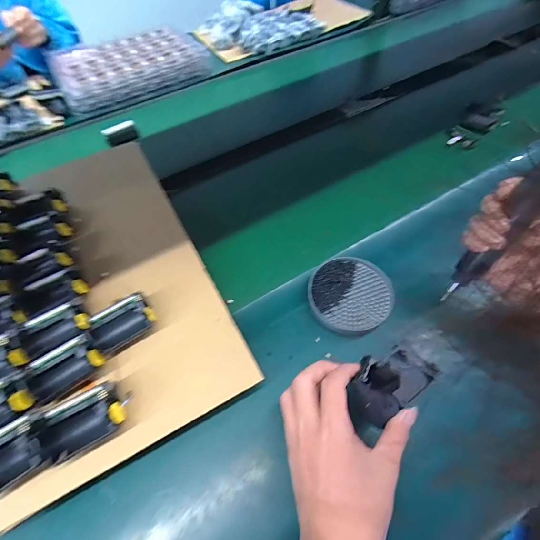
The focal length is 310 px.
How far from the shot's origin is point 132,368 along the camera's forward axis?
1.179 ft

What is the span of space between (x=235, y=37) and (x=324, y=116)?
1.540 feet

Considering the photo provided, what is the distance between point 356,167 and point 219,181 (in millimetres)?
381

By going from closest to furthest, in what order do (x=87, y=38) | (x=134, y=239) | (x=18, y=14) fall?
1. (x=134, y=239)
2. (x=18, y=14)
3. (x=87, y=38)

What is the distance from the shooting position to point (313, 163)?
0.791 metres

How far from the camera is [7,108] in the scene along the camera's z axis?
0.725 metres

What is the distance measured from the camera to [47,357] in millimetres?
353

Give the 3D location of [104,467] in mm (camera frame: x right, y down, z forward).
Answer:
(-164, 196, 310)

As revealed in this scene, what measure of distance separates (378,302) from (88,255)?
42.4 centimetres

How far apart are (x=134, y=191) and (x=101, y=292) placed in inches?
7.66

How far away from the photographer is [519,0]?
929mm

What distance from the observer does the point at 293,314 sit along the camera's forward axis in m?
0.447

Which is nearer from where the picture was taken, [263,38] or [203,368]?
[203,368]

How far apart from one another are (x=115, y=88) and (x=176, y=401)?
2.503 ft

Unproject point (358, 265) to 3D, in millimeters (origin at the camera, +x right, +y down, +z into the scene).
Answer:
(132, -6, 468)

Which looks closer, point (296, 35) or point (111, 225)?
point (111, 225)

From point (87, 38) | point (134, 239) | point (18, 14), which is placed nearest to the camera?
point (134, 239)

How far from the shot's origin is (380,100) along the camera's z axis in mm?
712

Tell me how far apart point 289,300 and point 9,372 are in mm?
339

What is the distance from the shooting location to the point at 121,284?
425mm

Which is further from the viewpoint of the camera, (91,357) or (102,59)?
(102,59)

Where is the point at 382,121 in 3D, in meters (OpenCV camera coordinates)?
(0.275, -0.363, 0.767)

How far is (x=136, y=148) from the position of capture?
58.3 centimetres
